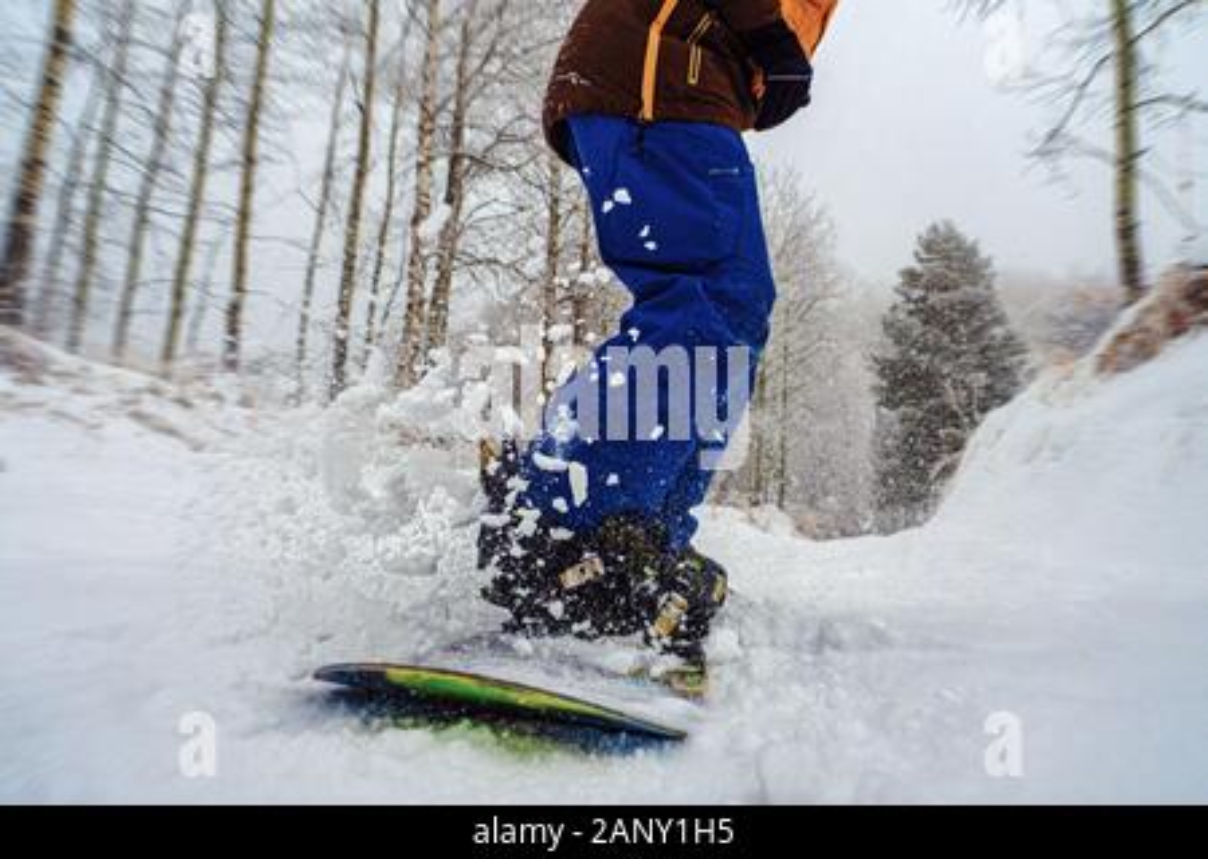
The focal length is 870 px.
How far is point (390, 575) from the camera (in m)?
1.617
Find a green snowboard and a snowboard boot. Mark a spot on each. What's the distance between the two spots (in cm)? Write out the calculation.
Green snowboard: pixel (492, 707), depth ≈ 109.9 cm
Snowboard boot: pixel (685, 618), depth ≈ 142.1 cm
Offset across the image ≈ 27.8 cm
Depth offset = 142.1 - 109.9 = 32.2 cm
Distance = √(offset across the image² + depth offset²) = √(27.8² + 32.2²) = 42.5 cm
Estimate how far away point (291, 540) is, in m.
1.624
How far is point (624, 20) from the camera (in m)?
1.591
